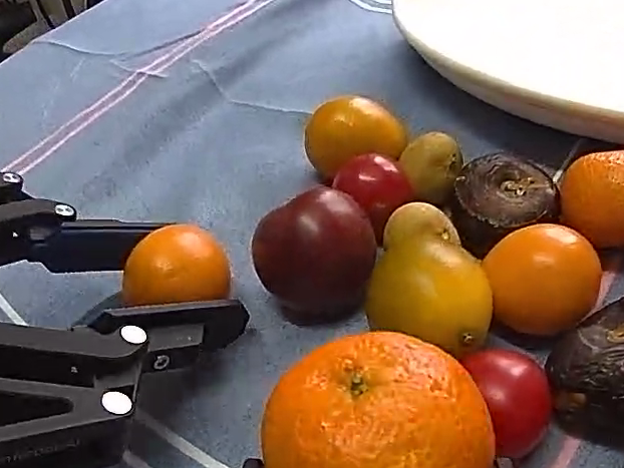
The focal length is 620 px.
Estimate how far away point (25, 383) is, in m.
0.124
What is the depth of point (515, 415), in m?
0.152
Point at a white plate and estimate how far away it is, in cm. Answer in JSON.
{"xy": [613, 41], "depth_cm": 31.1}
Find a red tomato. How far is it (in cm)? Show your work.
Location: (513, 386)
Endpoints: (496, 349), (534, 448)
Size in the image = √((534 − 496)² + (448 − 349)²) = 106 px
True size ≈ 2.8 cm
Depth = focal length × true size ÷ size in the image = 620 × 2.8 ÷ 106 = 16.4 cm
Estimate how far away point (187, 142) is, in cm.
28.7
